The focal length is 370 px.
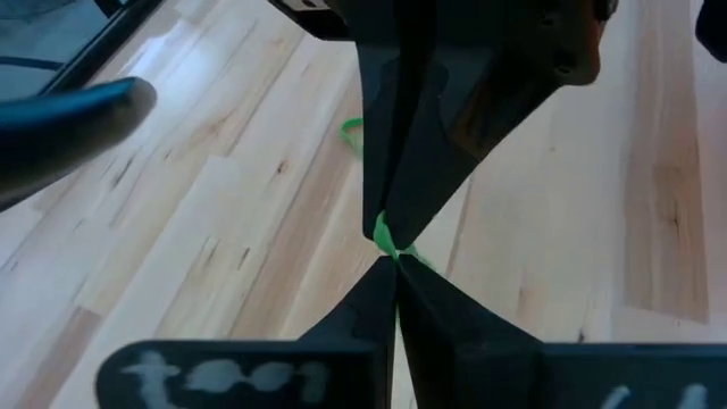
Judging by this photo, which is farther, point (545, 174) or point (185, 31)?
point (185, 31)

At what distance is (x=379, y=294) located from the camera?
78 mm

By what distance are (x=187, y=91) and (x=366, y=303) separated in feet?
1.237

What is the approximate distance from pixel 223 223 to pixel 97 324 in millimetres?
110

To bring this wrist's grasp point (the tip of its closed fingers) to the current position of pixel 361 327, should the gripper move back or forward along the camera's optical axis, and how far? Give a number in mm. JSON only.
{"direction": "back", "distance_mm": 45}

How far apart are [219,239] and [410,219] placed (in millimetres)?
207

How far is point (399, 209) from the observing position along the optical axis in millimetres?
105

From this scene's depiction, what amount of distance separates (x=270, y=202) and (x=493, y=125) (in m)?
0.204

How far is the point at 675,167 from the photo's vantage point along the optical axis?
0.228 m

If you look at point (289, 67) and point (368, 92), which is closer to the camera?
point (368, 92)

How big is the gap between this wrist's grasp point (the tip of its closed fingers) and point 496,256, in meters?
0.135

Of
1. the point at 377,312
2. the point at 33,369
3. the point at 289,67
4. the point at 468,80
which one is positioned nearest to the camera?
the point at 377,312

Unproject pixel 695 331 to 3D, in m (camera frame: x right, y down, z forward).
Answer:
(0.167, 0.062, 0.184)

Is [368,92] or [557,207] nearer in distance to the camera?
[368,92]

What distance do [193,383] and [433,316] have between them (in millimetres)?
46

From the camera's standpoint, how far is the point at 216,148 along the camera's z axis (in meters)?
0.323

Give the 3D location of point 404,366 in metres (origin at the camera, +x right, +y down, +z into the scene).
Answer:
(0.022, 0.088, 0.205)

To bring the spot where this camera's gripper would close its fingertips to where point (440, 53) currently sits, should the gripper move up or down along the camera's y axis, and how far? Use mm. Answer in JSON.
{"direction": "up", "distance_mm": 59}

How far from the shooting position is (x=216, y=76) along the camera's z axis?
37.6 cm

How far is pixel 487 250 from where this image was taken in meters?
0.227

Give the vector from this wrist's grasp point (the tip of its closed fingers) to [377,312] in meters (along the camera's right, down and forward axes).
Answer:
(-0.008, 0.001, -0.040)

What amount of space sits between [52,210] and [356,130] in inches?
11.09

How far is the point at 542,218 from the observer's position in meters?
0.230

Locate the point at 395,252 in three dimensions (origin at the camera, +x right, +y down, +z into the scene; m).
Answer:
(0.009, 0.013, 0.108)

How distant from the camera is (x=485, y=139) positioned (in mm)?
110

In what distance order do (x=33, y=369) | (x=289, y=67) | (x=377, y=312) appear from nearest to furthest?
1. (x=377, y=312)
2. (x=33, y=369)
3. (x=289, y=67)

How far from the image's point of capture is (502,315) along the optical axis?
20.7 cm
